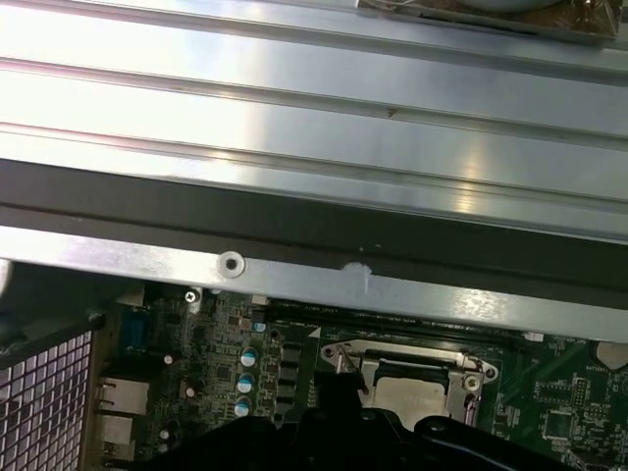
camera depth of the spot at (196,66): 239 mm
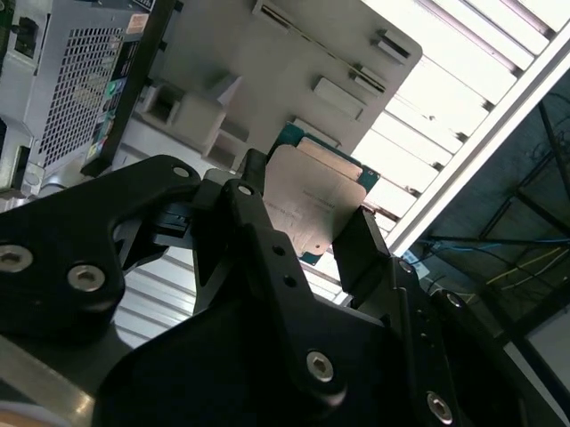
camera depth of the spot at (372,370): 75 mm
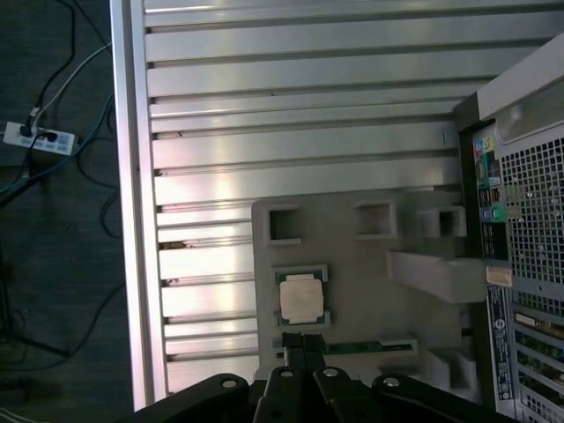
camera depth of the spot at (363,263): 371 mm
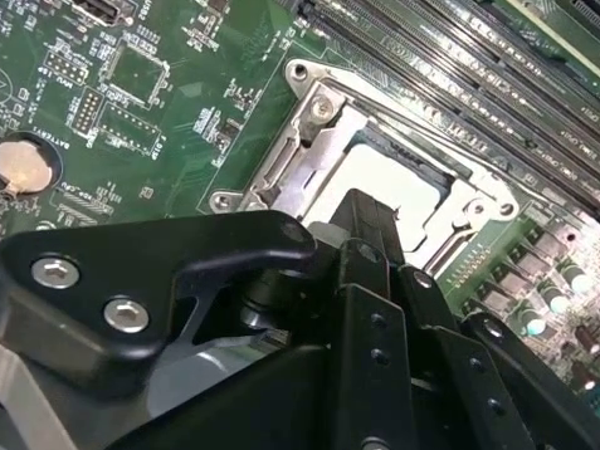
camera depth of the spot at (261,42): 167 mm
